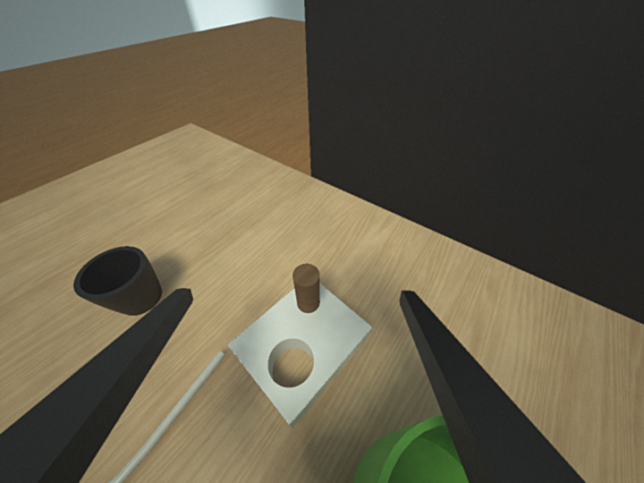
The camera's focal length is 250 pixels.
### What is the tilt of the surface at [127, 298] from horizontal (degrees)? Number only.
82

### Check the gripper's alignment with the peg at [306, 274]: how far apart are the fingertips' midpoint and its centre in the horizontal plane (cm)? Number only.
3

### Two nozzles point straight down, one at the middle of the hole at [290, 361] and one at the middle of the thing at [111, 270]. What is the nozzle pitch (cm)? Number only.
15

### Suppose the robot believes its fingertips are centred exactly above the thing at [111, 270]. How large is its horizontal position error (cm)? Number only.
15

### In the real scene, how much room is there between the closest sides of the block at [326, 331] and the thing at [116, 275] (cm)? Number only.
8

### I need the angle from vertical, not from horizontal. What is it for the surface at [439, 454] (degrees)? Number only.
90

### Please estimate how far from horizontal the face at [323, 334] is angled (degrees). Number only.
0

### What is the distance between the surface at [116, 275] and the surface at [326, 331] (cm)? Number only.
18

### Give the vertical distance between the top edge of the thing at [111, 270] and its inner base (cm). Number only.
4

